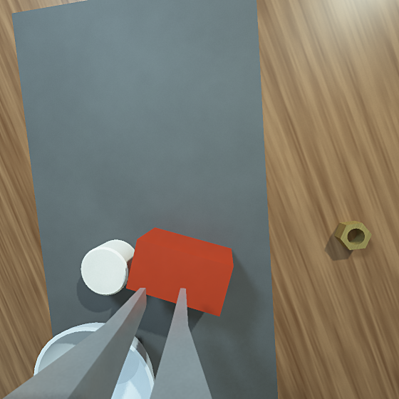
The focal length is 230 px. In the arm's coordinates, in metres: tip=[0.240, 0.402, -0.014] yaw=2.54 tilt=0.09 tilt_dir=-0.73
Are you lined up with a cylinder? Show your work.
Cylinder: pixel (107, 267)
Going straight down, the gripper lands at: (170, 282)
Offset right in the image ≈ -0.054 m
Offset up in the image ≈ 0.002 m
Image right, in the arm's axes = (cos(yaw), sin(yaw)) = (cos(2.54), sin(2.54)) = (-0.824, 0.566)
Image up, in the arm's axes = (-sin(yaw), cos(yaw)) = (-0.566, -0.824)
Move = offset right · image right + offset up · image up = -0.054 · (-0.824, 0.566) + 0.002 · (-0.566, -0.824) = (0.043, -0.032) m
Goal = tip + move = (0.240, 0.402) + (0.043, -0.032) = (0.283, 0.370) m
Length of the move = √(0.043² + (-0.032)²) = 0.054 m
Lined up (within 0.02 m)? 0.054 ≥ 0.02, so no
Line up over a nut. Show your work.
Nut: pixel (359, 238)
Going straight down, the gripper lands at: (170, 282)
Offset right in the image ≈ 0.139 m
Offset up in the image ≈ 0.027 m
Image right, in the arm's axes = (cos(yaw), sin(yaw)) = (cos(2.54), sin(2.54)) = (-0.824, 0.566)
Image up, in the arm's axes = (-sin(yaw), cos(yaw)) = (-0.566, -0.824)
Move = offset right · image right + offset up · image up = 0.139 · (-0.824, 0.566) + 0.027 · (-0.566, -0.824) = (-0.130, 0.056) m
Goal = tip + move = (0.240, 0.402) + (-0.130, 0.056) = (0.110, 0.458) m
Length of the move = √((-0.130)² + 0.056²) = 0.142 m
Lined up to begin with (within 0.02 m)? 0.142 ≥ 0.02, so no
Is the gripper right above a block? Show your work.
Block: pixel (181, 267)
Going straight down, the gripper lands at: (170, 282)
Offset right in the image ≈ 0.008 m
Offset up in the image ≈ 0.010 m
Image right, in the arm's axes = (cos(yaw), sin(yaw)) = (cos(2.54), sin(2.54)) = (-0.824, 0.566)
Image up, in the arm's axes = (-sin(yaw), cos(yaw)) = (-0.566, -0.824)
Move = offset right · image right + offset up · image up = 0.008 · (-0.824, 0.566) + 0.010 · (-0.566, -0.824) = (-0.012, -0.004) m
Goal = tip + move = (0.240, 0.402) + (-0.012, -0.004) = (0.228, 0.398) m
Length of the move = √((-0.012)² + (-0.004)²) = 0.013 m
Lined up (within 0.02 m)? 0.013 < 0.02, so yes
